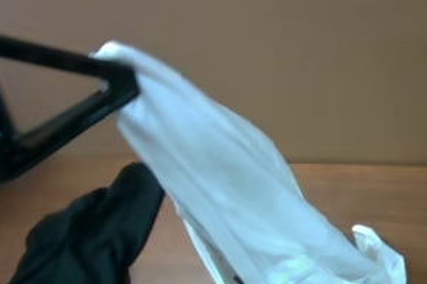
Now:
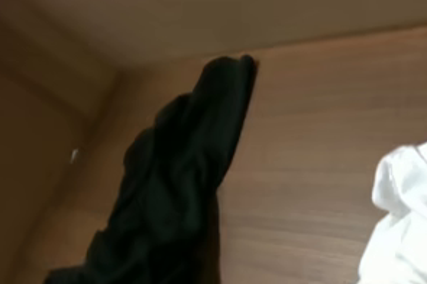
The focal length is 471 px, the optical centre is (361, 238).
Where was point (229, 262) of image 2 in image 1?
out of view
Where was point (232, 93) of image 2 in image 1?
[147, 191]
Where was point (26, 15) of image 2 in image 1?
out of view
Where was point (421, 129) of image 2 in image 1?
hidden
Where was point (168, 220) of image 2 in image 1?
out of view
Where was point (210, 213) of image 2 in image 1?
out of view
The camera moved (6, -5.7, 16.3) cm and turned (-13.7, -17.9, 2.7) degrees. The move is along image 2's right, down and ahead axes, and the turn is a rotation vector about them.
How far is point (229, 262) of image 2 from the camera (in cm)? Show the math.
Same point in image 1: out of view, so can't triangulate
Depth by eye ≈ 49.5 cm
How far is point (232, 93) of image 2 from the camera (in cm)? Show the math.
Same point in image 1: (147, 191)
Lens distortion: small
Without the rotation = (147, 191) rotated by (13.7, 17.9, -2.7) degrees = (297, 87)
Parallax in x = 297 - 232 = 65 px
Pixels from centre = 297 - 361 = -64 px
Depth = (focal length × move right - pixels from centre × move ahead) / parallax = (471 × 6 - (-64) × 16.3) / 65 = (2826 - (-1043.2)) / 65 = 3869.2 / 65 = 59.5 cm
